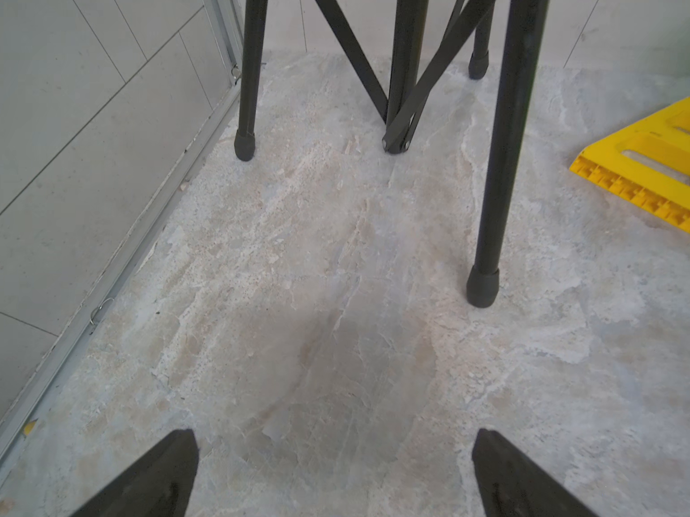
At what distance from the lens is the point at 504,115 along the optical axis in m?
0.130

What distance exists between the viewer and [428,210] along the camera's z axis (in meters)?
0.231

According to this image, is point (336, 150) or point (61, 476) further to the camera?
point (336, 150)

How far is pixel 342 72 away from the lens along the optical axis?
0.331 meters

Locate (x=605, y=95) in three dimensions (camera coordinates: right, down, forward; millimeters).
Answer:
(241, -142, 285)

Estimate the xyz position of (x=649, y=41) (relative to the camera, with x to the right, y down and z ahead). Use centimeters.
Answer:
(28.9, -19.3, 29.5)

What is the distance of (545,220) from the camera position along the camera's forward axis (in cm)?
22.1

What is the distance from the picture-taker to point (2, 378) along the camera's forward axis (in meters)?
0.213

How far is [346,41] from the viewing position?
204mm

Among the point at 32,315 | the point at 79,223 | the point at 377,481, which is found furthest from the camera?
the point at 79,223

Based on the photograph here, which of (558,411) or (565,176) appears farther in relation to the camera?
(565,176)

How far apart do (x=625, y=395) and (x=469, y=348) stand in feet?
0.266

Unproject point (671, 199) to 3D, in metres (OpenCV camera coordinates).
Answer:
(0.222, -0.038, 0.209)

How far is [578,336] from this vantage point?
0.589ft

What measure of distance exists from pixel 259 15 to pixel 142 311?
0.196 m

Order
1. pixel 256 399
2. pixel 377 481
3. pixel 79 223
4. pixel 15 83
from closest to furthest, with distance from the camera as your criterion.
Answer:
pixel 377 481 → pixel 256 399 → pixel 15 83 → pixel 79 223

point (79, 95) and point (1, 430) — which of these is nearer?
point (1, 430)

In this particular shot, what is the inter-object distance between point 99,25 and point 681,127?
499mm

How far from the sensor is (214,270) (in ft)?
0.717

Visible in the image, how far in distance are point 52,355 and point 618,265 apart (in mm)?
412

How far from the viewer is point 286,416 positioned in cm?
16.8

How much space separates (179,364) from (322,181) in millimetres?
163

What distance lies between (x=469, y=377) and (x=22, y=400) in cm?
29.5
